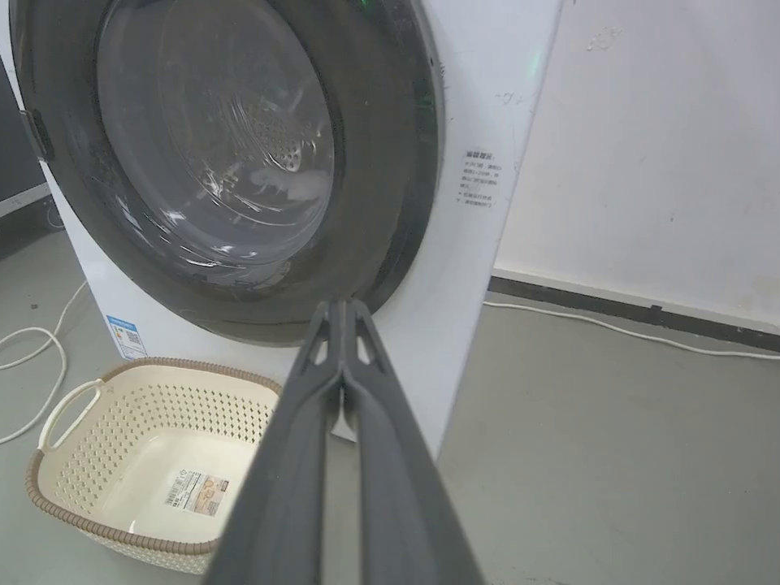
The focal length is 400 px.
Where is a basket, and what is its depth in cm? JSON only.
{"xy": [137, 476], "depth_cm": 60.4}
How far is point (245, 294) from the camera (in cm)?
46.6
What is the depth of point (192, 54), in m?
0.406
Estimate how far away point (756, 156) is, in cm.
64.8
